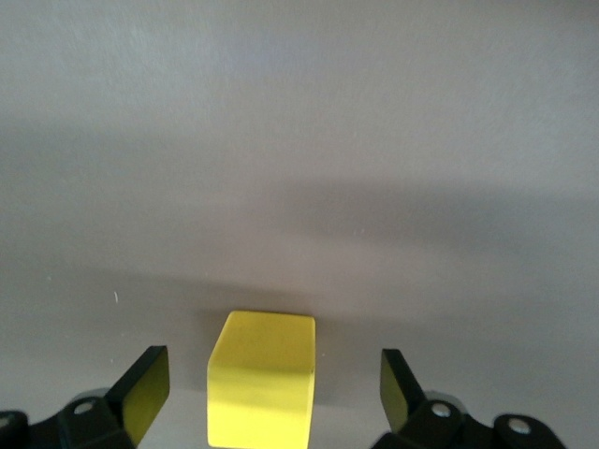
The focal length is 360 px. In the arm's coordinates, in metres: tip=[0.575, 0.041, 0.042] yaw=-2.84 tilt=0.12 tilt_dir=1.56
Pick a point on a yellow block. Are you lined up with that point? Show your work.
Yellow block: at (263, 380)
Going straight down, the gripper lands at: (280, 343)
Error right in the image ≈ -0.006 m
Error up in the image ≈ -0.007 m
Image right, in the arm's axes = (cos(yaw), sin(yaw)) = (cos(-2.84), sin(-2.84)) = (-0.955, -0.297)
Image up, in the arm's axes = (-sin(yaw), cos(yaw)) = (0.297, -0.955)
Move = error right · image right + error up · image up = -0.006 · (-0.955, -0.297) + (-0.007) · (0.297, -0.955) = (0.004, 0.008) m
Target = tip + move = (0.575, 0.041) + (0.004, 0.008) = (0.579, 0.049) m
Length of the move = √(0.004² + 0.008²) = 0.009 m
Lined up (within 0.02 m)? 0.009 < 0.02, so yes
